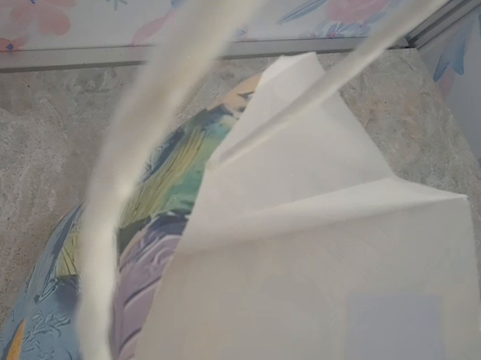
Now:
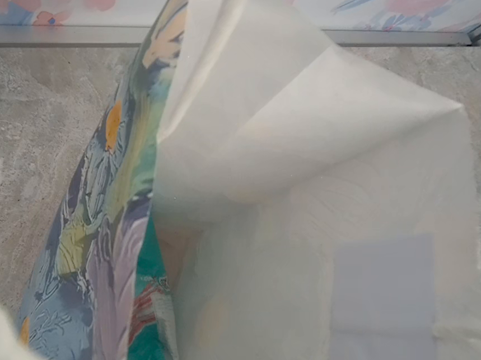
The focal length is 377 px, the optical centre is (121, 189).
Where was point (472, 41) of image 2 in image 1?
[409, 43]
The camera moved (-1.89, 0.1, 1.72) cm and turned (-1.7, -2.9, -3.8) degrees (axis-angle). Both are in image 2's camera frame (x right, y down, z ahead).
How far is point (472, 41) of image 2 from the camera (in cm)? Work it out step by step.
Same point in image 1: (409, 43)
Lens distortion: small, but non-square pixels can throw off triangulation
Estimated depth ≈ 67.6 cm
